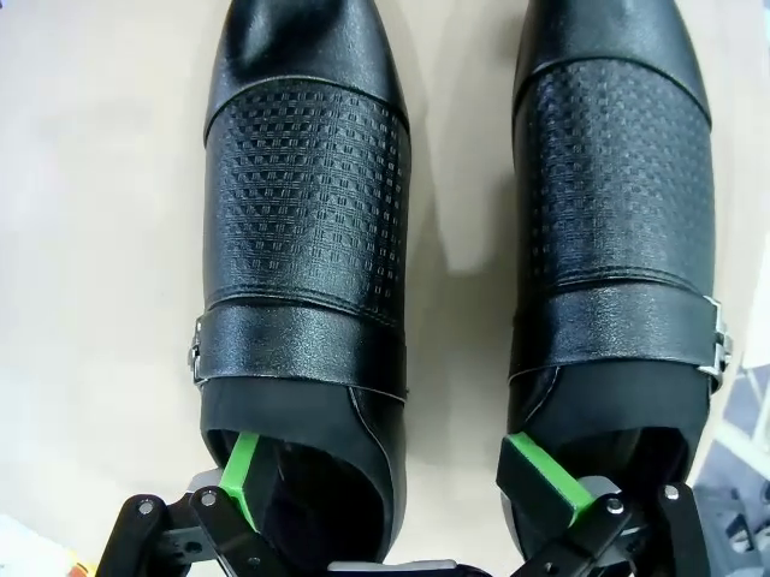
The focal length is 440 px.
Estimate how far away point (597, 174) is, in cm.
11.9
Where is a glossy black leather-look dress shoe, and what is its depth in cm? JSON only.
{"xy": [301, 351], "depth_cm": 12.8}
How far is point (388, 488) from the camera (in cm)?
13.4
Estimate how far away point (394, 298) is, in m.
0.148
